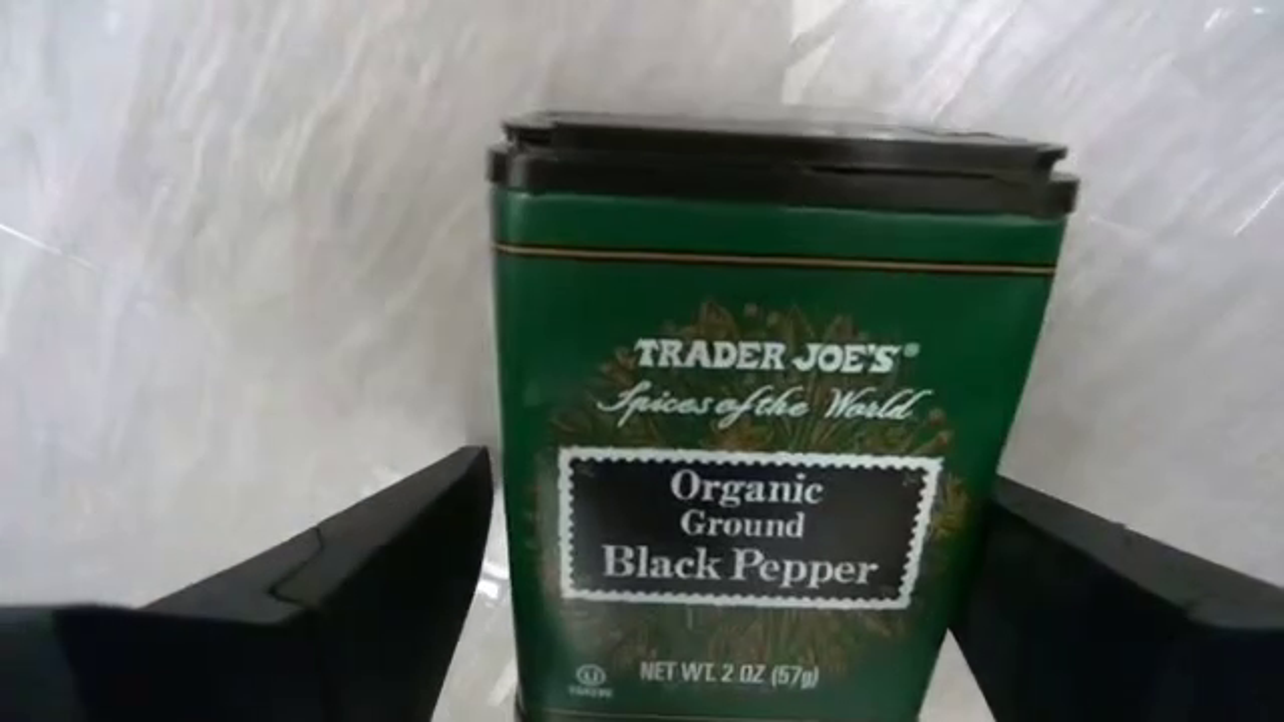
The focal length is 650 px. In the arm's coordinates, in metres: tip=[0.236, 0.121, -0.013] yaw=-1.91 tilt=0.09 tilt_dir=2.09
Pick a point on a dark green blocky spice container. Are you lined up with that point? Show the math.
Dark green blocky spice container: at (773, 279)
Going straight down, the gripper lands at: (706, 479)
Gap right in the picture ≈ 0.005 m
Gap up in the picture ≈ 0.044 m
Picture right, in the arm's axes = (cos(yaw), sin(yaw)) = (cos(-1.91), sin(-1.91)) = (-0.333, -0.943)
Picture up, in the arm's axes = (-sin(yaw), cos(yaw)) = (0.943, -0.333)
Move = gap right · picture right + gap up · picture up = 0.005 · (-0.333, -0.943) + 0.044 · (0.943, -0.333) = (0.040, -0.019) m
Target = tip + move = (0.236, 0.121) + (0.040, -0.019) = (0.276, 0.102) m
Length of the move = √(0.040² + (-0.019)²) = 0.044 m
Lined up (within 0.02 m)? 0.044 ≥ 0.02, so no
